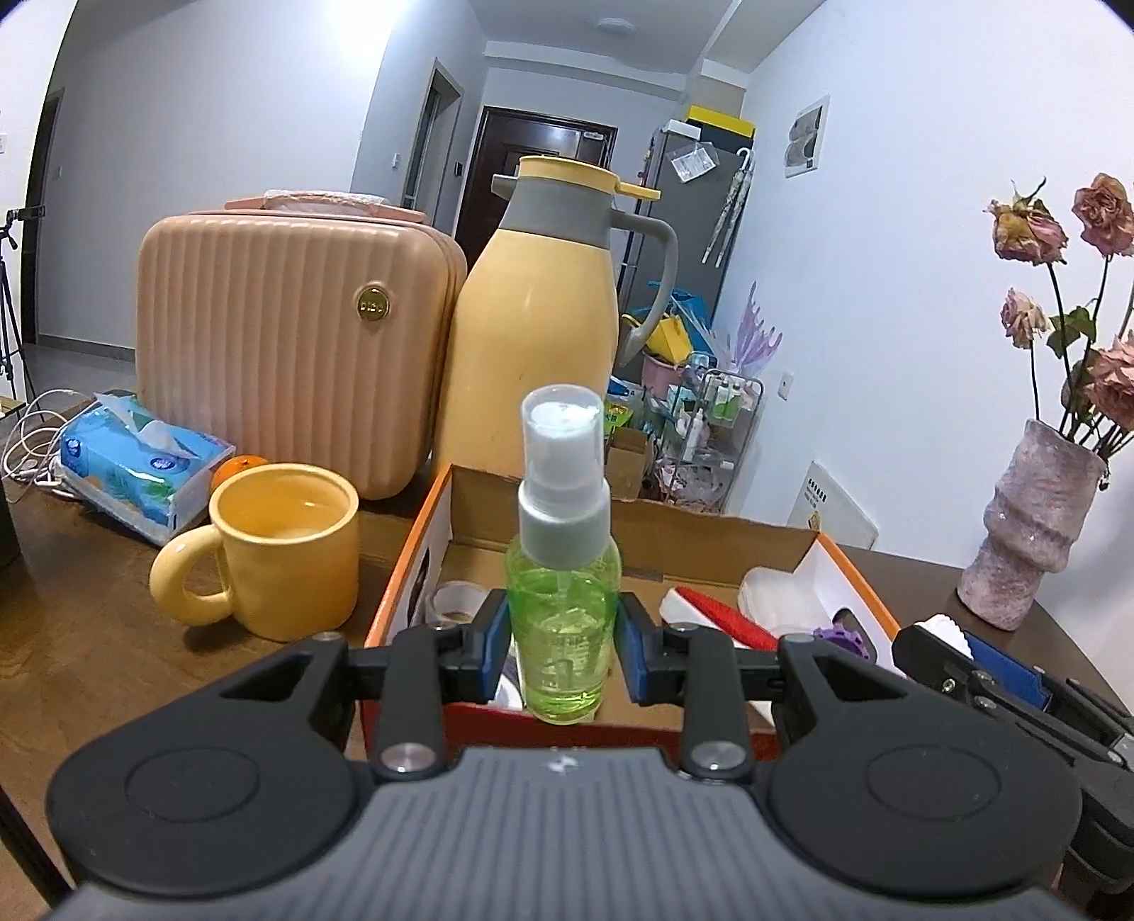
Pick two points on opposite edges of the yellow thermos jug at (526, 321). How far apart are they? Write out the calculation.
Real size ≈ 14.9 cm
Opposite edges: (458, 301), (635, 353)
Apparent size = √((635 − 458)² + (353 − 301)²) = 184 px
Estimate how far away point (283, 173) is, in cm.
209.6
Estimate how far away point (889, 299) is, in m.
1.16
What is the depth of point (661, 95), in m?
3.60
